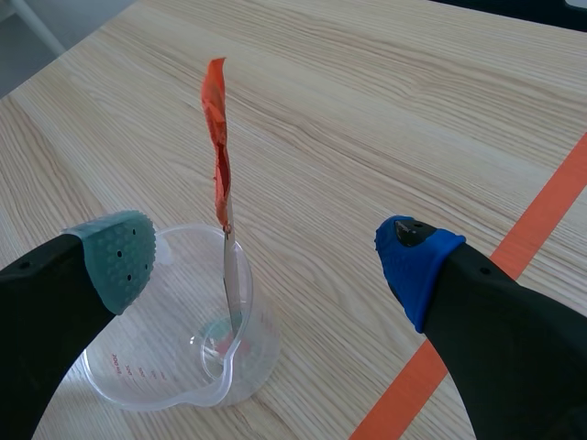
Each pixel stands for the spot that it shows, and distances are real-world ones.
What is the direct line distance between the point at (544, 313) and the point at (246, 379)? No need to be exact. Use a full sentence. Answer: The segment joining the point at (544, 313) and the point at (246, 379) has a length of 18cm.
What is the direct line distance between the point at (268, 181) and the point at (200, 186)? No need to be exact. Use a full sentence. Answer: The segment joining the point at (268, 181) and the point at (200, 186) has a length of 7cm.
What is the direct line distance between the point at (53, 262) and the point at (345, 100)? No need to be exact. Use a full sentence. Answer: The segment joining the point at (53, 262) and the point at (345, 100) has a length of 31cm.
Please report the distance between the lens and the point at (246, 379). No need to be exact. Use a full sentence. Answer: Along the camera's viewing axis, the point at (246, 379) is 21cm out.
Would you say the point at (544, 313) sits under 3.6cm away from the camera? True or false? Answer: False.
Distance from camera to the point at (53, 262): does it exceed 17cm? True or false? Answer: False.
